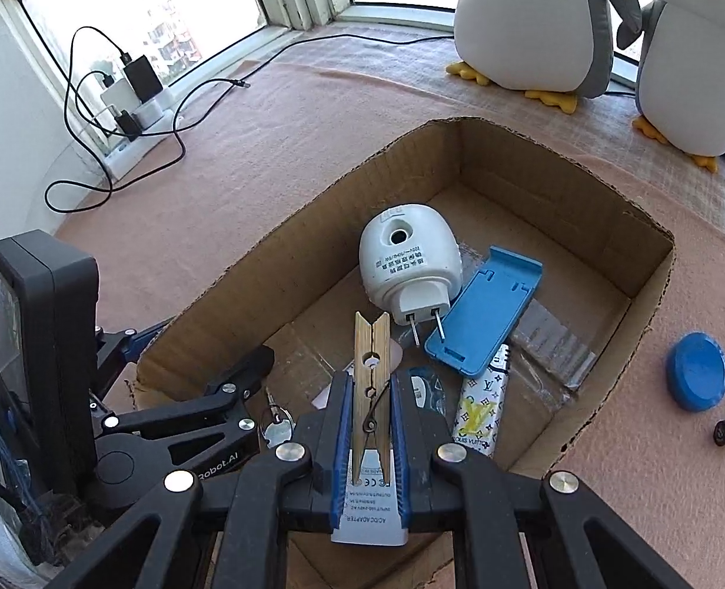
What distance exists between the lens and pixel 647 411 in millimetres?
154

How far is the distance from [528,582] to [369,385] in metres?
0.081

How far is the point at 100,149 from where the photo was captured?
15.25 inches

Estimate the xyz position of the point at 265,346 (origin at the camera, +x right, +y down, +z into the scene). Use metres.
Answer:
(-0.057, 0.031, 0.209)

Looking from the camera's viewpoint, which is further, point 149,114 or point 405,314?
point 149,114

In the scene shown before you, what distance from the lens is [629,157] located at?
0.802 feet

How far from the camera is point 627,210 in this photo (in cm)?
15.2

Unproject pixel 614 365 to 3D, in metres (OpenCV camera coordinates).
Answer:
(0.110, 0.031, 0.129)

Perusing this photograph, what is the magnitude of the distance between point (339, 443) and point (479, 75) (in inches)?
15.31

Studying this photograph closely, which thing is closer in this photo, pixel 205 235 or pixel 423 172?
pixel 423 172

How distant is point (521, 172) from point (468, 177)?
50 millimetres

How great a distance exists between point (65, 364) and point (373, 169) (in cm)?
18.5

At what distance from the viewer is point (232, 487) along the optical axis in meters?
0.070

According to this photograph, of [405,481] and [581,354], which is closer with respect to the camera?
[405,481]

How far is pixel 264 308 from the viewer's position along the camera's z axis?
0.212 m

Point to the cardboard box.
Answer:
(646,285)

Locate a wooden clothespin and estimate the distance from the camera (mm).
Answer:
[370,380], 116 mm

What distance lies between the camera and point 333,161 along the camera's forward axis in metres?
0.305

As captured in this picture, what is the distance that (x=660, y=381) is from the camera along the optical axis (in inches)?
6.24
